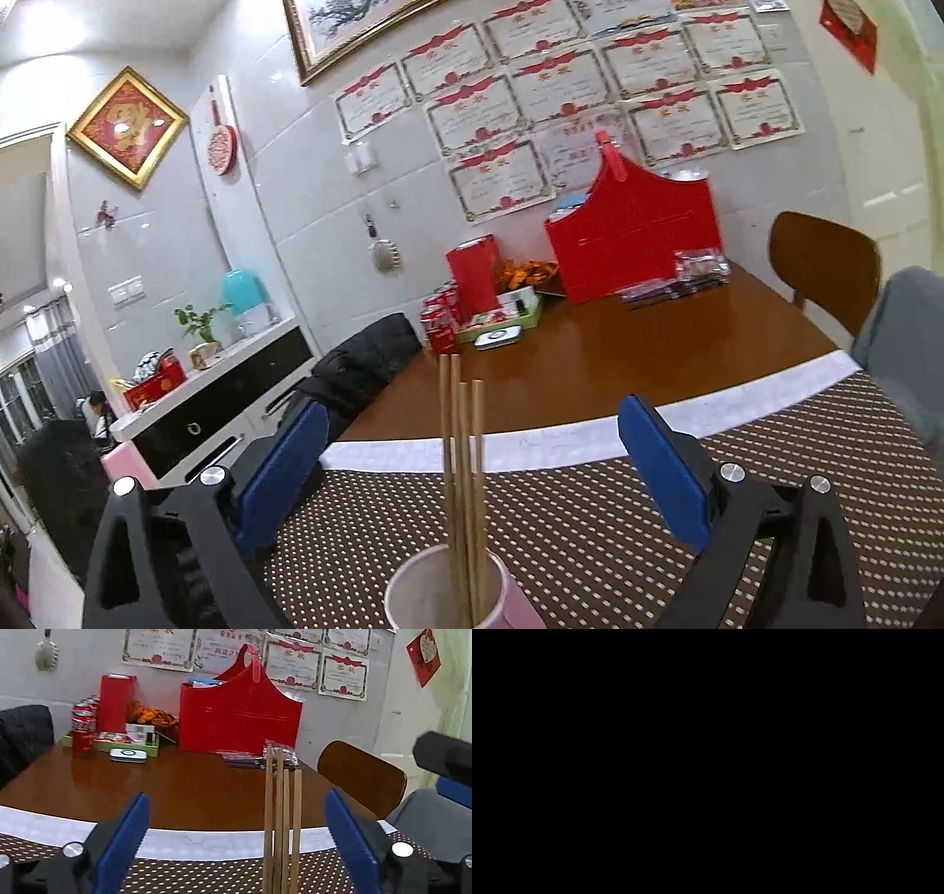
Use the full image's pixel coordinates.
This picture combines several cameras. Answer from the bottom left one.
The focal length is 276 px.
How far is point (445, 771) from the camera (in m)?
0.10
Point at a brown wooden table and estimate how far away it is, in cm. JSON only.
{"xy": [188, 785], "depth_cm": 62.2}
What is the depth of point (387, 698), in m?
1.36
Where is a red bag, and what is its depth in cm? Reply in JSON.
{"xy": [238, 714], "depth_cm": 89.7}
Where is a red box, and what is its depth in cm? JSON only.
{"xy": [115, 700], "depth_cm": 84.3}
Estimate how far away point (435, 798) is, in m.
0.54
